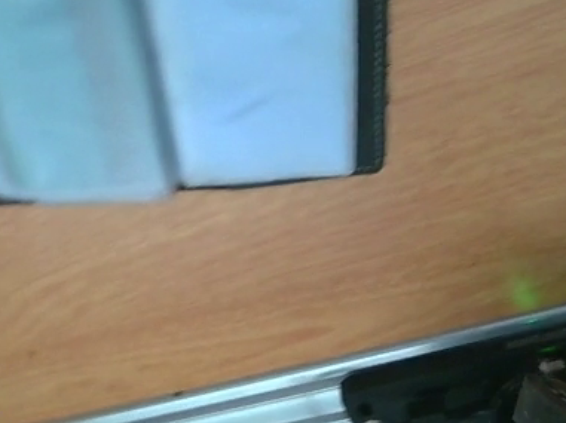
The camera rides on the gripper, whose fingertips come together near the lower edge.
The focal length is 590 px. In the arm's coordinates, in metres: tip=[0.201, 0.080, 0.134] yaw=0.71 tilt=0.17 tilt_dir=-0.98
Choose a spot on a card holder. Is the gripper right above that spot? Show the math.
Card holder: pixel (141, 39)
Spot straight below the gripper: (260, 101)
Gap right in the picture: about -0.036 m
Gap up in the picture: about 0.021 m
Picture right, in the arm's axes = (cos(yaw), sin(yaw)) = (cos(0.71), sin(0.71)) = (0.758, 0.652)
Picture up, in the arm's axes = (-sin(yaw), cos(yaw)) = (-0.652, 0.758)
Move = gap right * picture right + gap up * picture up = -0.036 * (0.758, 0.652) + 0.021 * (-0.652, 0.758) = (-0.041, -0.008) m
New position = tip + move = (0.201, 0.080) + (-0.041, -0.008) = (0.160, 0.072) m
Length of the move = sqrt((-0.041)^2 + (-0.008)^2) = 0.042 m
Lined up (within 0.02 m)? 0.042 >= 0.02, so no
